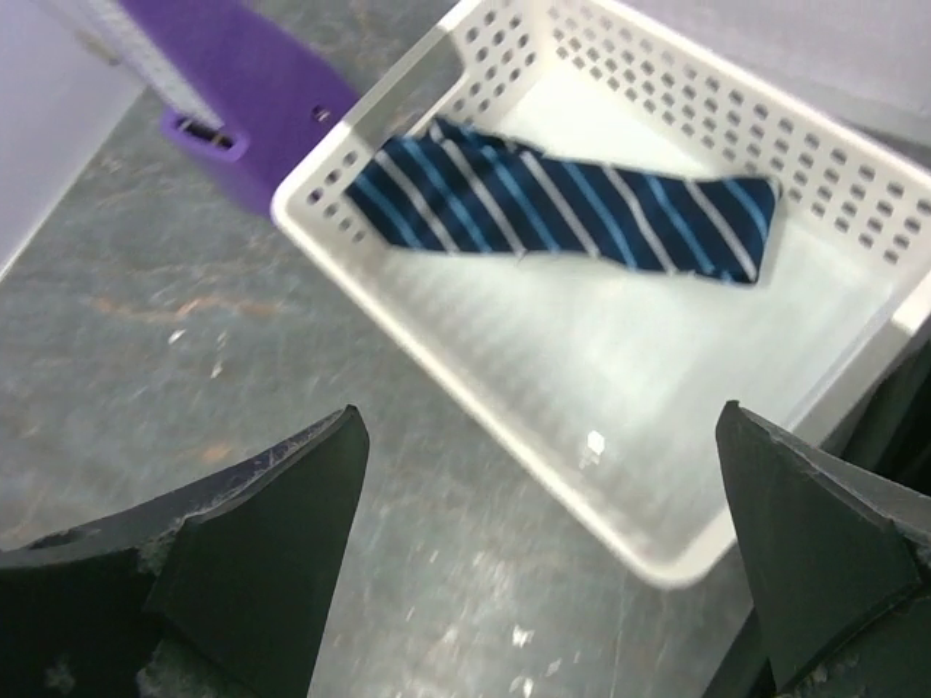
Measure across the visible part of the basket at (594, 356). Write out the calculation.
Actual span ≈ 21.5 cm
Edge pixels: (466, 407), (766, 83)
Span in pixels = √((766 − 466)² + (407 − 83)²) = 442 px
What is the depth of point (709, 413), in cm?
33.9
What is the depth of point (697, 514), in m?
0.324
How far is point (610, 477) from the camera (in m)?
0.341
